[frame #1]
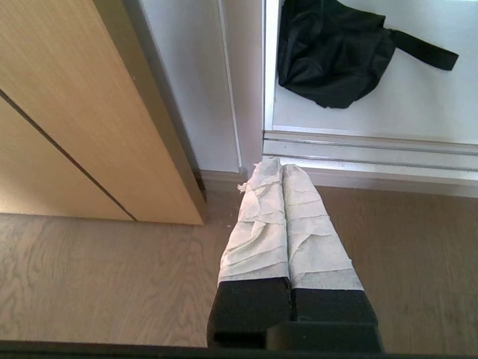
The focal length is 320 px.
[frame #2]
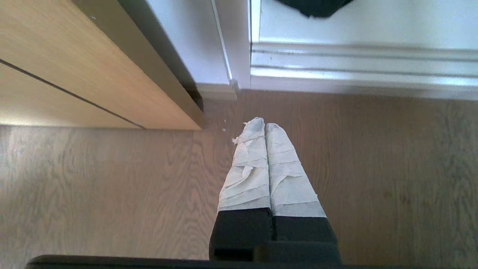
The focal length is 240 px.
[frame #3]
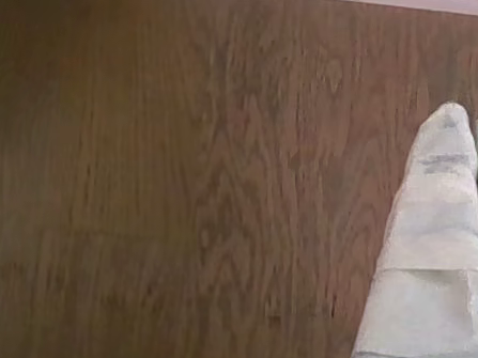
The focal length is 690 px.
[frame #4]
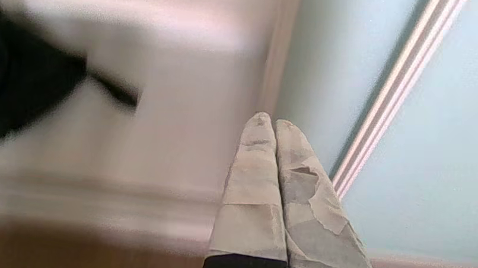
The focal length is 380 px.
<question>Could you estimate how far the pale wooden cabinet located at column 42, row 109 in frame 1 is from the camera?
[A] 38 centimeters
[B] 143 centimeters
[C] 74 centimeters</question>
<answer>A</answer>
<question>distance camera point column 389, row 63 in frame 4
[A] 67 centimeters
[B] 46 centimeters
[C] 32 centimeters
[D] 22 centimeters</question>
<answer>B</answer>
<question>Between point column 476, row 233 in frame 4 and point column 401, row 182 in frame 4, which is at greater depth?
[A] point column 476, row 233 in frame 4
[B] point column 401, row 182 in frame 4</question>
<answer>A</answer>
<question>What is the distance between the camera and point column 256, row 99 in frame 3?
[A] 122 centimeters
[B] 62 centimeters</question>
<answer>B</answer>
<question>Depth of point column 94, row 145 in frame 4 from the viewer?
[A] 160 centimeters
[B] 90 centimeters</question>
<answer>B</answer>
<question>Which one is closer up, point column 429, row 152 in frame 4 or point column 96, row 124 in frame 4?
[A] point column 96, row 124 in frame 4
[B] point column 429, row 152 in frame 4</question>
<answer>B</answer>
